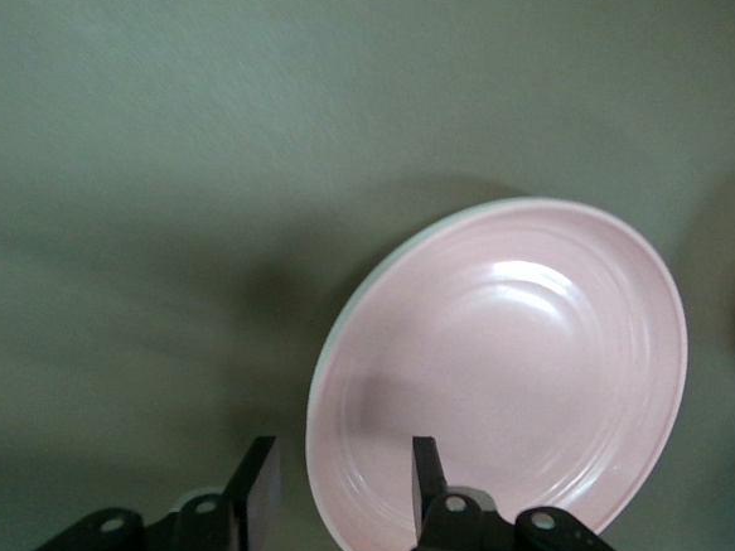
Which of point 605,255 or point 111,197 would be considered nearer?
point 111,197

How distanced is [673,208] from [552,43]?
0.11 m

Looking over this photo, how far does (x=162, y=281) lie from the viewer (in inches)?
7.95

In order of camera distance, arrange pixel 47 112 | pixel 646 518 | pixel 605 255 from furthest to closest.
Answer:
pixel 646 518
pixel 605 255
pixel 47 112

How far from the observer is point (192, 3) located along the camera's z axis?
181mm

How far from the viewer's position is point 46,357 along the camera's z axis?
198mm

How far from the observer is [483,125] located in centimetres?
21.7

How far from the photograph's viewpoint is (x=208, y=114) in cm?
19.1

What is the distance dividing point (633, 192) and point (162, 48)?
22.3 cm

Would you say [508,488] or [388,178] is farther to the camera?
[508,488]

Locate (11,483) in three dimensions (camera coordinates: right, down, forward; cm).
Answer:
(-15.1, 8.8, 20.7)

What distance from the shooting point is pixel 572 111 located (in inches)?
8.87

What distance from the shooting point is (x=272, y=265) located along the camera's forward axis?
0.691 ft

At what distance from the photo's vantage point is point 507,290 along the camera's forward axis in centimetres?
22.9

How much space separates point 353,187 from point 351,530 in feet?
0.51

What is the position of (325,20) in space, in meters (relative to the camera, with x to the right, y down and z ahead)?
(-0.016, -0.100, 0.192)

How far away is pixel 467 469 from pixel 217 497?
16.4 cm

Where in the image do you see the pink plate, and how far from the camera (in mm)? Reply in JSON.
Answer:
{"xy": [509, 375], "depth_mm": 242}
